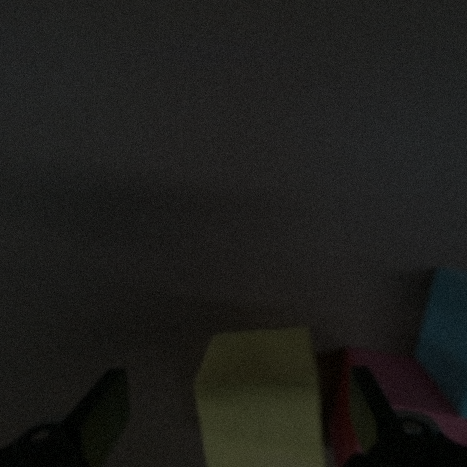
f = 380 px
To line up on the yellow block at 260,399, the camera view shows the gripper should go down.
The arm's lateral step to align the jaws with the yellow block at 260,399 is 0.9 centimetres to the right.
